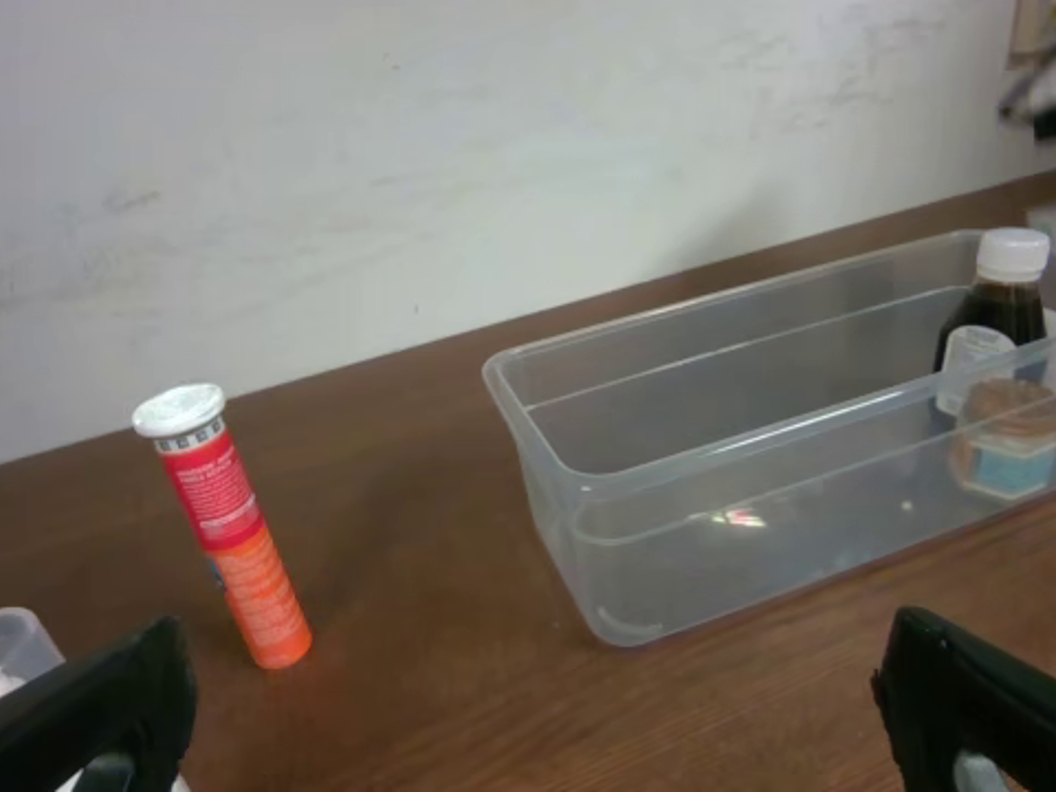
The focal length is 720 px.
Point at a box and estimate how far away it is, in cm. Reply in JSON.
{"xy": [777, 443], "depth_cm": 27.7}
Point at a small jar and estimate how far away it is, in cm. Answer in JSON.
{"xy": [1004, 449], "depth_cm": 33.6}
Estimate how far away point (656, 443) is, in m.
0.412
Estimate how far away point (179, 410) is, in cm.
27.2
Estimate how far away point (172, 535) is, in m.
0.444
